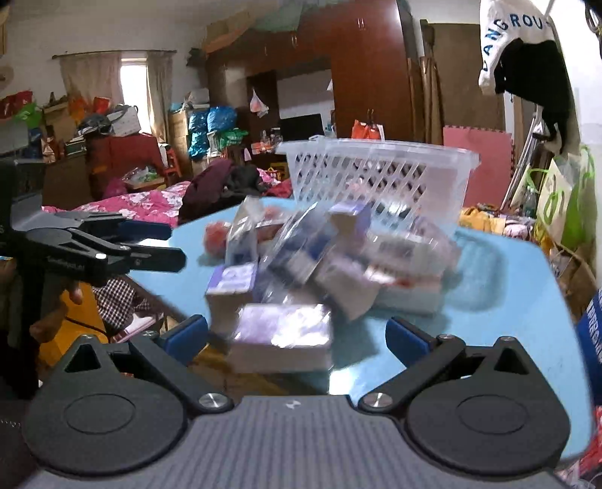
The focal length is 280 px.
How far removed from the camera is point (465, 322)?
0.678 feet

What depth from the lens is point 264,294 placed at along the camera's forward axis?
212 millimetres

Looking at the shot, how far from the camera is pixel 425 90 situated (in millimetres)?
2197

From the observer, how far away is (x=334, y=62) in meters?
2.281

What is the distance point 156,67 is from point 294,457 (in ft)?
14.344

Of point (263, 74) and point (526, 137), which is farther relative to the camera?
point (263, 74)

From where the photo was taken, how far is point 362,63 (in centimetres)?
213.7

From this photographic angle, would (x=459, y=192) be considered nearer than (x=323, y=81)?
Yes

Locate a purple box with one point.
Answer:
[282,339]

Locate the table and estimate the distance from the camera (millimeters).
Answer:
(508, 301), 224 millimeters

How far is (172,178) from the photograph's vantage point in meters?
3.293

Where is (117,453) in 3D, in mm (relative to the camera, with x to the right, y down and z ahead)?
(-33, 37, 33)

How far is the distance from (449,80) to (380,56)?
0.778m

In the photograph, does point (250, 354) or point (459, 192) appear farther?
point (459, 192)

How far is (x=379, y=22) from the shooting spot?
184.8 centimetres

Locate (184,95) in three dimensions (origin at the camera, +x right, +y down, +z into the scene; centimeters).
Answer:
(-163.2, -225.2, 335.5)

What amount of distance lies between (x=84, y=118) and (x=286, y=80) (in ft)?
8.316

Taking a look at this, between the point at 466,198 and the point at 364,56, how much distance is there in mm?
1678

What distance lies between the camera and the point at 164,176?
3.017m
